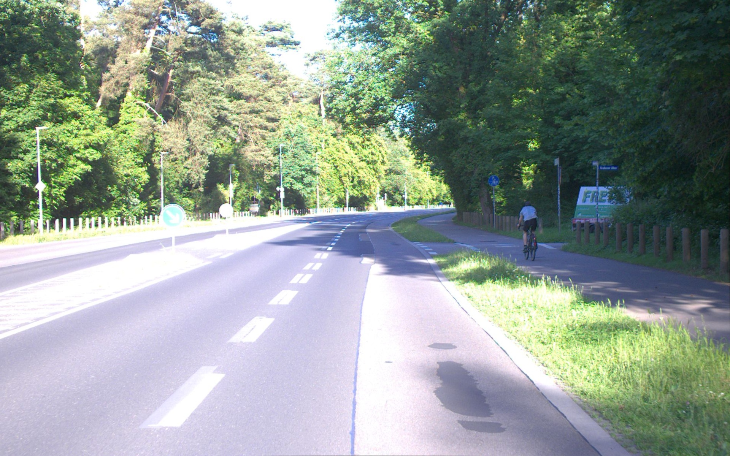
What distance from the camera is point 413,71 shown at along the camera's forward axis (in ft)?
237

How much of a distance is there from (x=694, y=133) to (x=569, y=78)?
34.0m

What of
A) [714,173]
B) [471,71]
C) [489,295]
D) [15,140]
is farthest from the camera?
[471,71]

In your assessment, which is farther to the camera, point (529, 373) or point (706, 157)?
point (706, 157)

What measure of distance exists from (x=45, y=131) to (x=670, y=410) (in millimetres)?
60054

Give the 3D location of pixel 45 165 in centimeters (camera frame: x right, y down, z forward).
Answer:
(-1605, -291, 6587)

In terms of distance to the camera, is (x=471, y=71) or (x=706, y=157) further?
(x=471, y=71)

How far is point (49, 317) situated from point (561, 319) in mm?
6805

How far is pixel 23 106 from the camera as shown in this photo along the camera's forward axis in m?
67.2

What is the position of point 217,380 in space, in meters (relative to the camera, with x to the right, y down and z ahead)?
(-1.26, 1.36, 11.33)

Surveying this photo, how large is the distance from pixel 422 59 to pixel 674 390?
63483mm

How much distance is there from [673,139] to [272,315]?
61.1ft

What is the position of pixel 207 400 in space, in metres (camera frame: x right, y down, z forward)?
(-1.21, 1.37, 10.15)

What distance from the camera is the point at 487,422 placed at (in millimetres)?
9320

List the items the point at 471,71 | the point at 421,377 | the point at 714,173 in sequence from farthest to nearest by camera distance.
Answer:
the point at 471,71
the point at 714,173
the point at 421,377

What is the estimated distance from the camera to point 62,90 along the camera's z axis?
71.1m

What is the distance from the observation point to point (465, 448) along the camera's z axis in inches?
329

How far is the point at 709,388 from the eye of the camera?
33.6 feet

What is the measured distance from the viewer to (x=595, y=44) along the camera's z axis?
211 feet

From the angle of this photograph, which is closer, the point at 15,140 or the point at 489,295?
the point at 489,295

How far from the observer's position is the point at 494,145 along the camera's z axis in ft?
248

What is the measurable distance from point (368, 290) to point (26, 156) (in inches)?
1805

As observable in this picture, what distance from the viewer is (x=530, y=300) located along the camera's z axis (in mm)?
19772
